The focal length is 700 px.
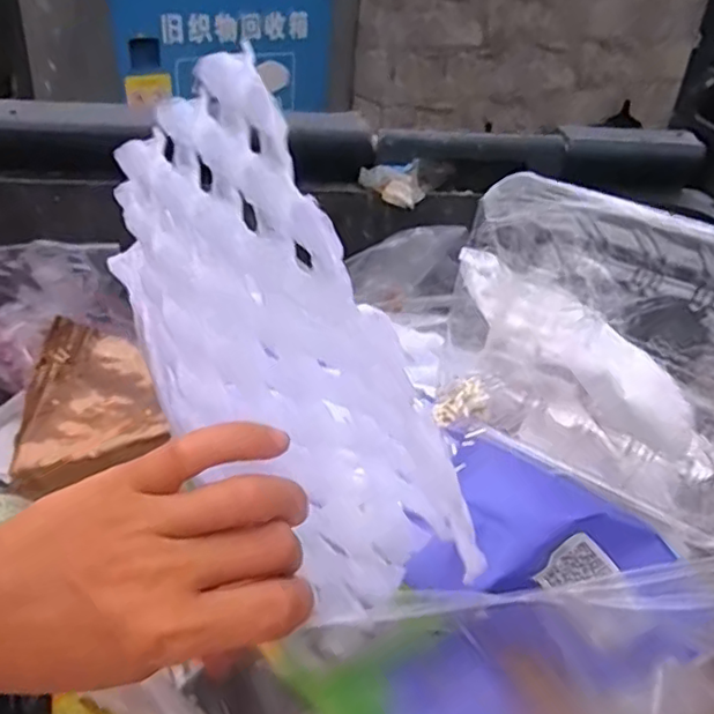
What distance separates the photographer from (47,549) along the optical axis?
0.229m

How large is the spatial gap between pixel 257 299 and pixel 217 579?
0.304 feet

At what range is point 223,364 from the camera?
250mm

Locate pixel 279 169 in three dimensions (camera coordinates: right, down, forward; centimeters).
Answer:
(-2.4, -5.8, 21.6)

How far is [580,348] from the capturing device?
0.372m

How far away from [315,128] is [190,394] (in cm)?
49.0

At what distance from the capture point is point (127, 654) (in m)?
0.216

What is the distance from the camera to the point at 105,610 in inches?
8.51

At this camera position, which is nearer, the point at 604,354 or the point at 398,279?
the point at 604,354

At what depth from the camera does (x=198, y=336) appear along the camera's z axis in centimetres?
24.7

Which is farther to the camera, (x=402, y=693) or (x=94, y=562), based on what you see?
(x=402, y=693)

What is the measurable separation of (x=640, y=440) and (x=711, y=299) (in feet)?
0.240

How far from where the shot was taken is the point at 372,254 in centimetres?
70.2

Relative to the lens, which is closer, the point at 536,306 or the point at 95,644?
the point at 95,644

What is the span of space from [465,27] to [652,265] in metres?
2.648

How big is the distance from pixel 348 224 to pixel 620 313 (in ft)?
1.393

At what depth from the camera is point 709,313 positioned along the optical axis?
1.037ft

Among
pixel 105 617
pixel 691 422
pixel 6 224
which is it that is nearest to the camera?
pixel 105 617

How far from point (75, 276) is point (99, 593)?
51.5 cm

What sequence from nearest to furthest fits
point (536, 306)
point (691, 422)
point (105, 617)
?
point (105, 617) → point (691, 422) → point (536, 306)

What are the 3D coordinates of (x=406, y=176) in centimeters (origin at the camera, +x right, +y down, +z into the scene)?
(4.8, -17.7, 68.7)

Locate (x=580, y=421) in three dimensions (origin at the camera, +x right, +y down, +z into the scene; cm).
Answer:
(11.2, 3.2, 35.1)

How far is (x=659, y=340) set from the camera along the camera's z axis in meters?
0.330
